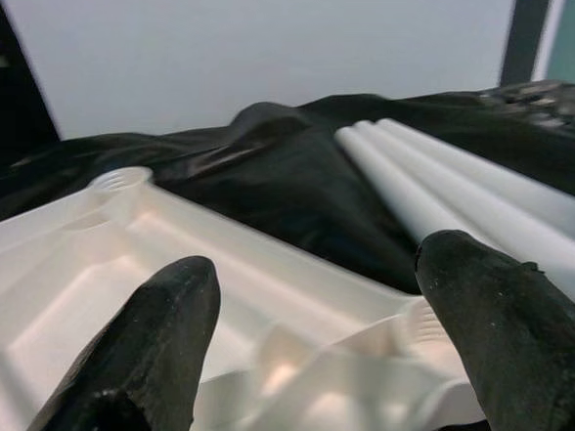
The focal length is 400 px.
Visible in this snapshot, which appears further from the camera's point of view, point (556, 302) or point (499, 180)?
point (499, 180)

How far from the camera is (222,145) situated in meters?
0.520

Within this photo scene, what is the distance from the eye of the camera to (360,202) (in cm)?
37.1

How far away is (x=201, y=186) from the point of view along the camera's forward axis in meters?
0.420

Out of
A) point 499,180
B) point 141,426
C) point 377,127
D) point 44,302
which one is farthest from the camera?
point 377,127

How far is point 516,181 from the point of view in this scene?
343mm

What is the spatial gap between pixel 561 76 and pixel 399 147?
2.027 ft

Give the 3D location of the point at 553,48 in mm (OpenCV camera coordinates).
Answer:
(528, -332, 786)

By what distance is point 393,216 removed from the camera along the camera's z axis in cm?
35.0

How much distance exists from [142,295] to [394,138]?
0.440 metres

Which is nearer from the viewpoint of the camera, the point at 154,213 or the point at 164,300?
the point at 164,300

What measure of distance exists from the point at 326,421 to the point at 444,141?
1.350 ft

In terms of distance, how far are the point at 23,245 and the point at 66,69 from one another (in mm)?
369

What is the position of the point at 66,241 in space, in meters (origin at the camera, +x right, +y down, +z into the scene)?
(-0.165, 0.020, 0.293)

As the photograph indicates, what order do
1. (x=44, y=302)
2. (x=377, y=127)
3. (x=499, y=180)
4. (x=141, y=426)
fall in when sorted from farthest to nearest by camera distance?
(x=377, y=127)
(x=499, y=180)
(x=44, y=302)
(x=141, y=426)

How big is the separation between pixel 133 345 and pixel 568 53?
3.305ft

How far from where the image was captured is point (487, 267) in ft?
0.256

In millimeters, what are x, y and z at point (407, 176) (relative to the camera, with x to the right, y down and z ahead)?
(115, -37, 380)

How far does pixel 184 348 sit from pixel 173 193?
350 mm

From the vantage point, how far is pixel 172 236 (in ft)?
1.051

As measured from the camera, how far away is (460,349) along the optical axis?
8.6 centimetres

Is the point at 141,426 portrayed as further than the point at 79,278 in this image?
No

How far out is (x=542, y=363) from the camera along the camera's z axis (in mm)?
61
